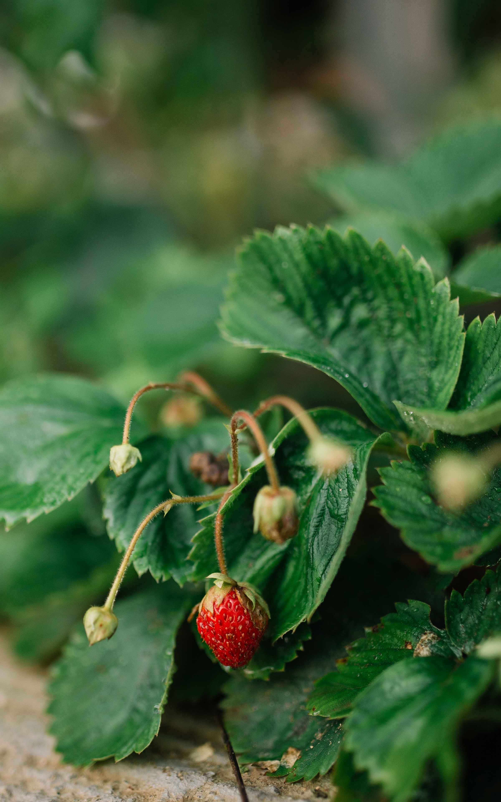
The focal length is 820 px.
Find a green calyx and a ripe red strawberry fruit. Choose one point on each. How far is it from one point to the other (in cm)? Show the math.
Green calyx: at (226, 588), depth: about 18.2 cm
Ripe red strawberry fruit: at (232, 620), depth: about 18.0 cm
Offset in the image plane: about 0.6 cm
Depth offset = 18.2 - 18.0 = 0.2 cm
Total distance = sqrt(offset in the image plane^2 + depth offset^2) = sqrt(0.6^2 + 0.2^2) = 0.6 cm
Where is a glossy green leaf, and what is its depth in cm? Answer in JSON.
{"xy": [349, 317], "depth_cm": 21.3}
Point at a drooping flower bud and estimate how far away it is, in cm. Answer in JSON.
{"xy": [276, 513], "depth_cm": 17.5}
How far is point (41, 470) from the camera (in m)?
0.217
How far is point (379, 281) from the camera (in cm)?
20.7
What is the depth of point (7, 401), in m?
0.235
